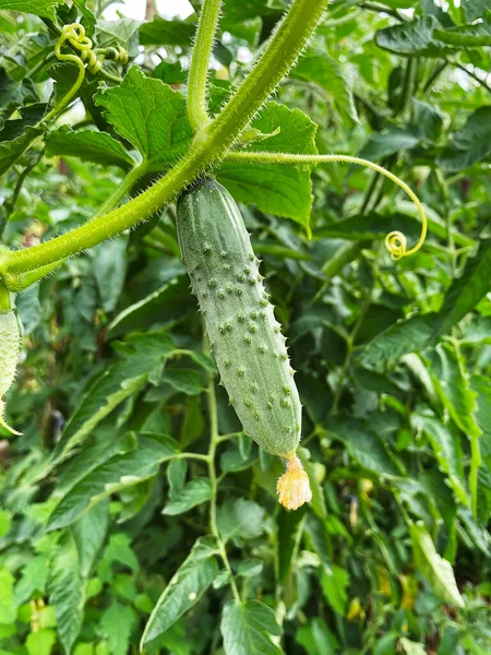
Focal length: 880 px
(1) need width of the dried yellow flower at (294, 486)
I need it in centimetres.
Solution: 1.2 centimetres
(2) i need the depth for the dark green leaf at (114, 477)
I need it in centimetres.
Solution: 43.6 centimetres
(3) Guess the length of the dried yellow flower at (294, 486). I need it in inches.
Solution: 0.8 inches
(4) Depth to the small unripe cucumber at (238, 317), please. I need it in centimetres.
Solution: 31.8 centimetres
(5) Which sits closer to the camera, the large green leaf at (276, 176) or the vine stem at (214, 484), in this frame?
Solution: the large green leaf
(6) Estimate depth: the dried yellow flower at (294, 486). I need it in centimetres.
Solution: 31.6 centimetres
